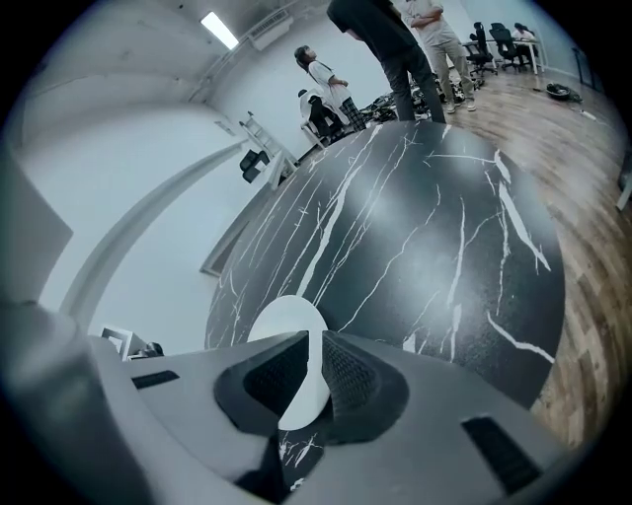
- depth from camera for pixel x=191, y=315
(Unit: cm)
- That's 88 centimeters.
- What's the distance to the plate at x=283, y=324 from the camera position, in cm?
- It's roughly 18 centimeters from the lens.
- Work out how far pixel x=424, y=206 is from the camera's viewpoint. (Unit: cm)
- Roughly 13 centimeters.
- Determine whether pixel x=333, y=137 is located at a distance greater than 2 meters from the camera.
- yes
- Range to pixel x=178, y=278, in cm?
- About 92 centimeters.
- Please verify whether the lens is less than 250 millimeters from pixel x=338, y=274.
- yes
